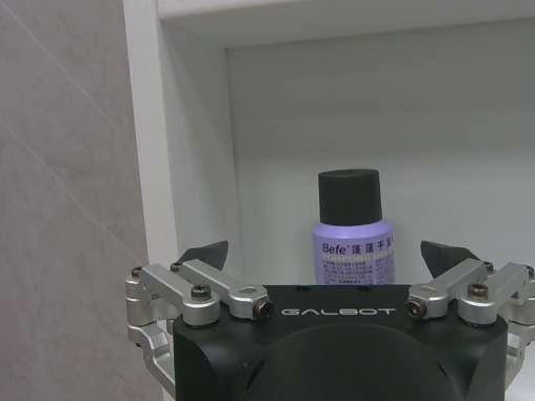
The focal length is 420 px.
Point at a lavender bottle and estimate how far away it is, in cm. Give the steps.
Pixel: (352, 237)
Endpoints: (316, 227), (392, 227)
Span in the image = 392 - 316 = 76 px
Actual span ~ 4.1 cm
Depth = focal length * actual span / span in the image = 420 * 4.1 / 76 = 22.7 cm
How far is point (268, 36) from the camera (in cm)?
26.1
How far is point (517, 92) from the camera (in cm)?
26.4
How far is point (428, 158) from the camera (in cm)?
27.8
